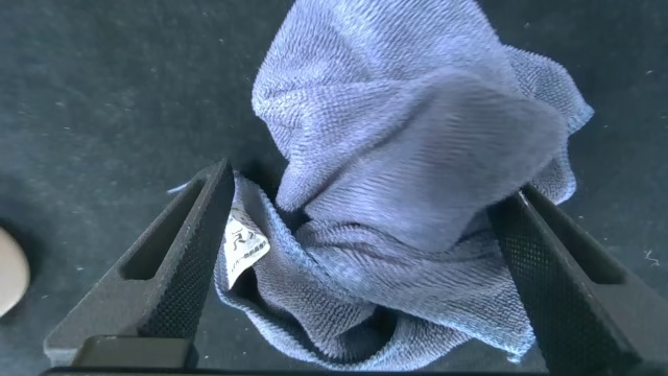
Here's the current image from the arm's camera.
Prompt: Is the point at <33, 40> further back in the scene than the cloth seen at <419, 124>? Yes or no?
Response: yes

